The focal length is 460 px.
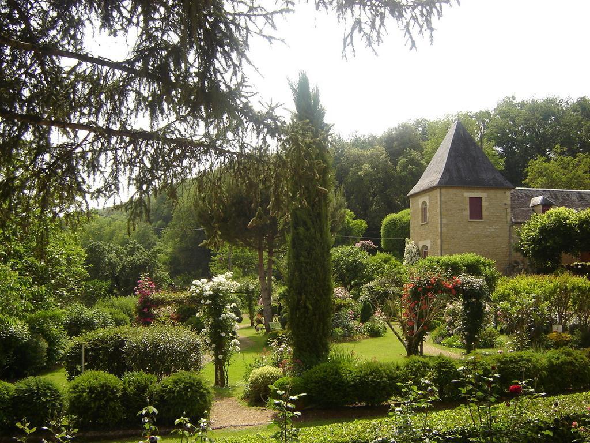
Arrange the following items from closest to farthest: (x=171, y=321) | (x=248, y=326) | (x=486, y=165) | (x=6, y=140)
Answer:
(x=6, y=140), (x=171, y=321), (x=248, y=326), (x=486, y=165)

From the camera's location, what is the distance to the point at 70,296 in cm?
1456

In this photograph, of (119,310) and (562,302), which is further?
(119,310)

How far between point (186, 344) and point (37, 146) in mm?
5379

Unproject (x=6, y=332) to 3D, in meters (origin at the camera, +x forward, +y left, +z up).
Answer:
(9.94, 6.19, -2.38)

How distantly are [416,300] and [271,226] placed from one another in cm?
801

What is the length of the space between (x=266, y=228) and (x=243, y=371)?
7.27 meters

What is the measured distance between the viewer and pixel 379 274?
19.4 meters

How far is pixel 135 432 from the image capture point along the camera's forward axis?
253 inches

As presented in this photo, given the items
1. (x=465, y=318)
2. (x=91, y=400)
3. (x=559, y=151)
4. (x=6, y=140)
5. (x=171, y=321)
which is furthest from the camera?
(x=559, y=151)

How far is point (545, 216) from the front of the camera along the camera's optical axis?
69.9ft

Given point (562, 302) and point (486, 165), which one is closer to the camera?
point (562, 302)

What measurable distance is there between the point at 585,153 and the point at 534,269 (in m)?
21.6

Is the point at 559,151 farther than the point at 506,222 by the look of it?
Yes

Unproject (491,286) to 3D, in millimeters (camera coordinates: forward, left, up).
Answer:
(17859, -7589, -2500)

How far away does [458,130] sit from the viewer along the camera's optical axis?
24.4m

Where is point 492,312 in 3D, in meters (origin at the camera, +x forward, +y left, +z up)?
(12.50, -5.33, -2.45)

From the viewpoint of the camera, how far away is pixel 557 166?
1303 inches

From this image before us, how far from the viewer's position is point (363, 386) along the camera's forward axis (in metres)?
7.00

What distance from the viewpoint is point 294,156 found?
4430mm

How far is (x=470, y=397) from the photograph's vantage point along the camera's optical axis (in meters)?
4.47

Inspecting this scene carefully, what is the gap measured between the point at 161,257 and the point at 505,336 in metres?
26.1

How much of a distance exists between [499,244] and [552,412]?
64.0 ft
